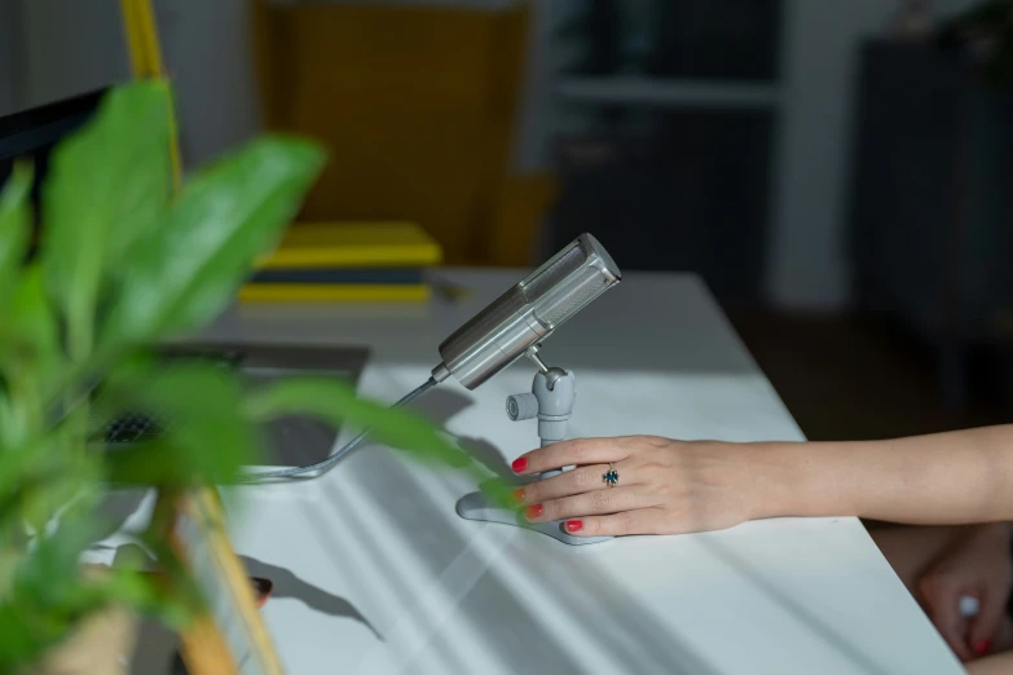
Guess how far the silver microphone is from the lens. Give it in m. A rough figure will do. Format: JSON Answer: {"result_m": 1.4}
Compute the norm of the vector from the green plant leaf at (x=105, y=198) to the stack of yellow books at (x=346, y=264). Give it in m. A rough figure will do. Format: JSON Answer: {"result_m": 1.2}
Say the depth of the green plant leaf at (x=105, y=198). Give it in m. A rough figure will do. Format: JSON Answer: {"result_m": 0.9}
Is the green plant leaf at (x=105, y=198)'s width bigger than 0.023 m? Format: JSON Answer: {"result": true}
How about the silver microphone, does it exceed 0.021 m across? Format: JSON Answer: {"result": true}
